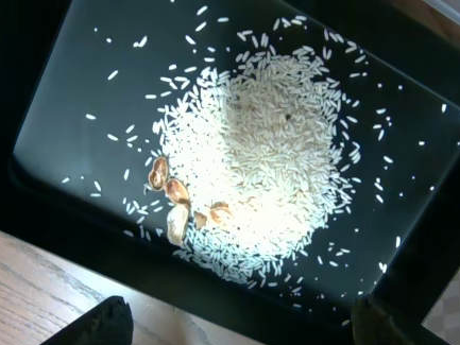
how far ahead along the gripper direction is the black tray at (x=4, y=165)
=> Close to 0.12 meters.
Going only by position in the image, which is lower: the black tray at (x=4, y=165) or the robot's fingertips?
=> The robot's fingertips are lower in the image.
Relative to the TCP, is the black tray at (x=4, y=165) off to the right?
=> Nope
